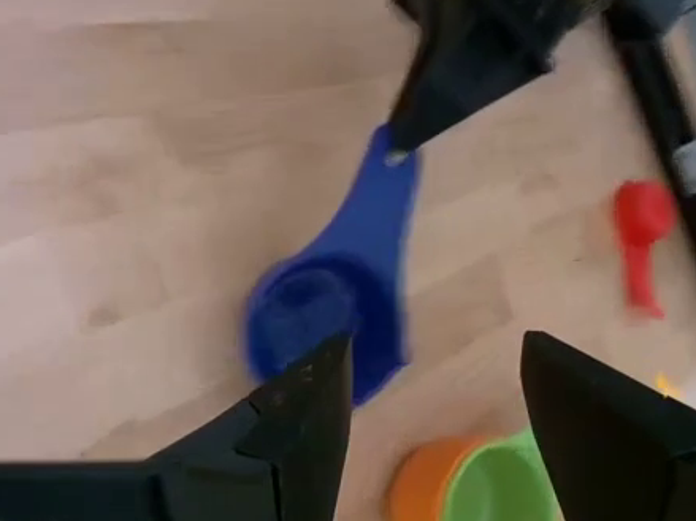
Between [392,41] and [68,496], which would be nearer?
[68,496]

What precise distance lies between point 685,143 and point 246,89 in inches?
18.48

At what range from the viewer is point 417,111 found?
239mm

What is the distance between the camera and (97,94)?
0.854 ft

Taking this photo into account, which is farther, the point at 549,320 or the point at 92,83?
the point at 549,320

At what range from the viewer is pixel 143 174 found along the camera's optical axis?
26.3 centimetres

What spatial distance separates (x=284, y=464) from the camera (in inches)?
2.36

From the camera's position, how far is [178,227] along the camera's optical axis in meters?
0.265

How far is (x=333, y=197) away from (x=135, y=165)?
10.8 centimetres

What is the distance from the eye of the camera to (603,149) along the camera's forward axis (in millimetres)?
467

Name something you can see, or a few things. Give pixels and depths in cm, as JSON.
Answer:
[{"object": "dark blue cup", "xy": [333, 292], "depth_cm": 26.8}, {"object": "red cup", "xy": [639, 235], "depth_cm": 44.4}]

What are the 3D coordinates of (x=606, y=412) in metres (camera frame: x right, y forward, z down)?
(0.036, 0.069, 0.021)

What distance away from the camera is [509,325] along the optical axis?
360 mm

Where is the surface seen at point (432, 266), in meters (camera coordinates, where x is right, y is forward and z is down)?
(0.056, 0.337, 0.004)

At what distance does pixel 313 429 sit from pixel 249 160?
23.9 centimetres

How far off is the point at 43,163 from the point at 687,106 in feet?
1.970

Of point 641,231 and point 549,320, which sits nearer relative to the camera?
point 549,320

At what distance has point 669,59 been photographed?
53.7cm
